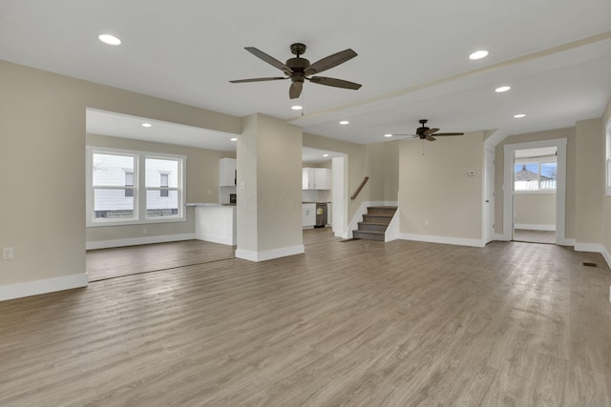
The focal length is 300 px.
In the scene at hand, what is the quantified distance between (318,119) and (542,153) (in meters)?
8.37

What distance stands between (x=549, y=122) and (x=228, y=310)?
6851 mm

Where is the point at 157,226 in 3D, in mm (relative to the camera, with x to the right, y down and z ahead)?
(-3710, 573, 7500)

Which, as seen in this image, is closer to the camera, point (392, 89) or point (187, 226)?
point (392, 89)

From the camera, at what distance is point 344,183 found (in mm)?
7984

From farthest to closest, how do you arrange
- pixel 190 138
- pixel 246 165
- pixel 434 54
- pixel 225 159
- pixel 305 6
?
1. pixel 225 159
2. pixel 190 138
3. pixel 246 165
4. pixel 434 54
5. pixel 305 6

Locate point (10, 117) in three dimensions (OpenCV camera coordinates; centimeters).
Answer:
(-318, -92, 323)

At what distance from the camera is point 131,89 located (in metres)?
3.97

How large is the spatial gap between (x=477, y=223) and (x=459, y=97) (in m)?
3.41

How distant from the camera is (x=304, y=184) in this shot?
35.3ft

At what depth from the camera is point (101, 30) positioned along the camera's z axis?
259 centimetres

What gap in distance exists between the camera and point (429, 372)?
6.20ft

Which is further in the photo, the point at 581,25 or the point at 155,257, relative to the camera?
the point at 155,257

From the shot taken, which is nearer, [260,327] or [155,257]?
[260,327]

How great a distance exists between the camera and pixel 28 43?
283 centimetres

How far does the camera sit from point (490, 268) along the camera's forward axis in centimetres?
462

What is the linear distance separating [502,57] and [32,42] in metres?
4.59

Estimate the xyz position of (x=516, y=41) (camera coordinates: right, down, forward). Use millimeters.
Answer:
(1944, -1499, 2771)

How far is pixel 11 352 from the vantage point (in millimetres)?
2125

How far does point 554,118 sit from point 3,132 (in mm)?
8270

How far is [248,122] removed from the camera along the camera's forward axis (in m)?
5.28

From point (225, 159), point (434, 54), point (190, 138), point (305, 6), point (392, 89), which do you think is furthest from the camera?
point (225, 159)

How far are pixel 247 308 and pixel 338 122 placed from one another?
3.92m
